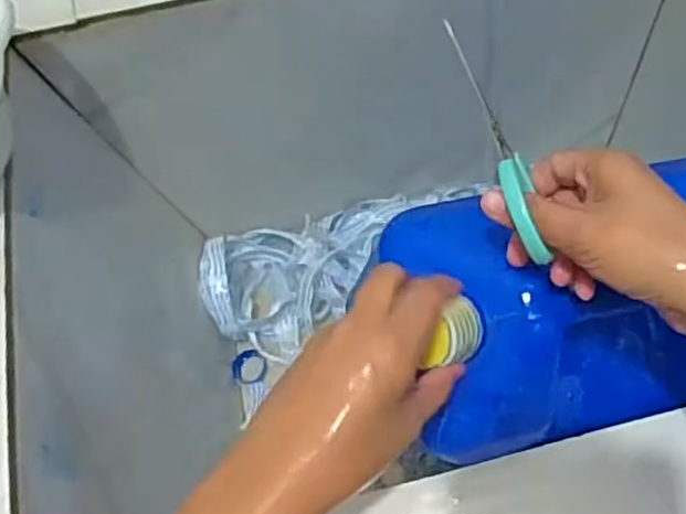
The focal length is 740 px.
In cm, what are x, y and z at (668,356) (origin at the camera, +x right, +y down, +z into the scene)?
(20.1, 6.2, 43.3)

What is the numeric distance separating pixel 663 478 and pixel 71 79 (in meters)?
0.57

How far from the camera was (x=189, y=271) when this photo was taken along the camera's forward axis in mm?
904

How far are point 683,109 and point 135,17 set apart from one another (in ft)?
1.78

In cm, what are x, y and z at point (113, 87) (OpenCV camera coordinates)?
(-20.6, -15.5, 70.8)

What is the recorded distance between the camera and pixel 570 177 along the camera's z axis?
1.162 ft

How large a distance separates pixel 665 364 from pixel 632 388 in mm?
25

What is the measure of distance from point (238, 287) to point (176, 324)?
91 millimetres

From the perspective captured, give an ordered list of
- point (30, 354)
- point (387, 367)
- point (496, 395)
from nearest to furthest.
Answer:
point (387, 367) → point (496, 395) → point (30, 354)

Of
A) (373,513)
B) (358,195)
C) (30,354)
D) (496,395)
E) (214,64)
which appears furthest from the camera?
(358,195)

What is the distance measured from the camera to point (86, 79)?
686 millimetres

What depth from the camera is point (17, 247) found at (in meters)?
0.56

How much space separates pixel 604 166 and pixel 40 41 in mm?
489

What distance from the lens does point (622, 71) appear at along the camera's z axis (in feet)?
2.56

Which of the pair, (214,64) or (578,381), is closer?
(578,381)

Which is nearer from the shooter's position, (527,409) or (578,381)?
(527,409)

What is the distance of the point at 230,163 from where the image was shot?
858 millimetres

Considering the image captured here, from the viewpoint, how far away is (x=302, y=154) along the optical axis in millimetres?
880

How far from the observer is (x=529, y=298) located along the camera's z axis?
0.39 meters

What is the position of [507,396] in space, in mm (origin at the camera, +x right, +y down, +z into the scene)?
(89, 76, 390)

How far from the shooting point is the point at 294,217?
940 millimetres

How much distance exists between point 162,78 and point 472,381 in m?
0.46

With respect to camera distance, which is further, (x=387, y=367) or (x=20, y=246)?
(x=20, y=246)
